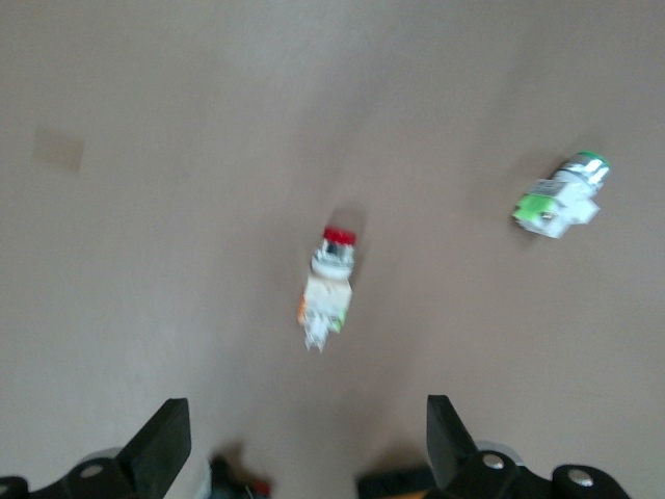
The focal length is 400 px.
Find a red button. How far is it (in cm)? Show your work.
Location: (328, 285)
Endpoints: (313, 346), (344, 229)
Apparent size = √((344 - 313)² + (346 - 229)²) = 121 px
Actual size ≈ 8.7 cm
Depth = focal length · actual size / apparent size = 400 · 8.7 / 121 = 28.8 cm
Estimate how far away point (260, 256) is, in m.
0.294
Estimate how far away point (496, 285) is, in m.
0.321
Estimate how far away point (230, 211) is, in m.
0.283
